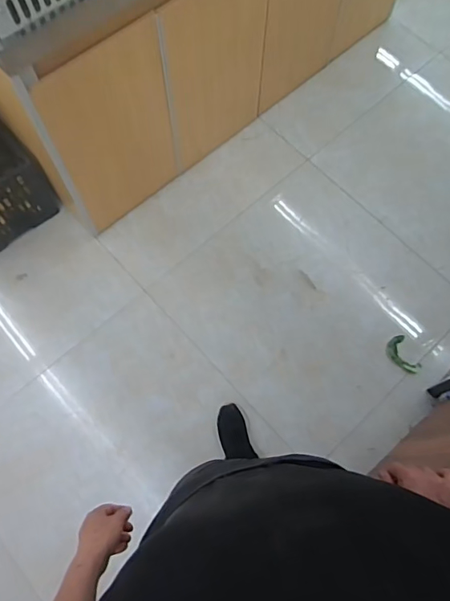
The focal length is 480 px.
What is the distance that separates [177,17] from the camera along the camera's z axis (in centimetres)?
123.8

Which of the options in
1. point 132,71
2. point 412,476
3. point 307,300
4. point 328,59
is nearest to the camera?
point 412,476

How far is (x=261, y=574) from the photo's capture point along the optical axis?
1.004 ft

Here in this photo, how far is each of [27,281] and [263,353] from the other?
84.5 cm

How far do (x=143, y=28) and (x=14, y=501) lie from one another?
1330 millimetres

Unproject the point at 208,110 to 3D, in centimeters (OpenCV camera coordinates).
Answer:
(-5.3, -62.7, 159.4)

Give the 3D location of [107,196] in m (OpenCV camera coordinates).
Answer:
(-0.379, -0.334, 1.547)

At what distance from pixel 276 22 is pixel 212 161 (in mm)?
474

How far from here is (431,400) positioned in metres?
1.45

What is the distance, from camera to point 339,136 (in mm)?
1750

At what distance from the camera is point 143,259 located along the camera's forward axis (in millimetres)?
1637

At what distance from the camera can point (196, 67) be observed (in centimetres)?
141.7

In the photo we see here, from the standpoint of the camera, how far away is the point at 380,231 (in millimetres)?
1675

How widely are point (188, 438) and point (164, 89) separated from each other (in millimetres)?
1032

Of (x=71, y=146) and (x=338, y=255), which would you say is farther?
(x=338, y=255)

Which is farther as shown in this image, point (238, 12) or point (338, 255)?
point (338, 255)

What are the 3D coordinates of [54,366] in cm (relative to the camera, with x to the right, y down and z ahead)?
(-53.7, 21.0, 150.7)

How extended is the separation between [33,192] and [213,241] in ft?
2.02

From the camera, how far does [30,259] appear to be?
1.65 m

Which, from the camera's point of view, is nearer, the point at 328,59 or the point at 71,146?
the point at 71,146

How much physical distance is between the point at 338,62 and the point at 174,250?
3.206 feet

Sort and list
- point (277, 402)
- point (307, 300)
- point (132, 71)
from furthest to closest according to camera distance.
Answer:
point (307, 300) > point (277, 402) > point (132, 71)

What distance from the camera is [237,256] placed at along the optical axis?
1.62 meters
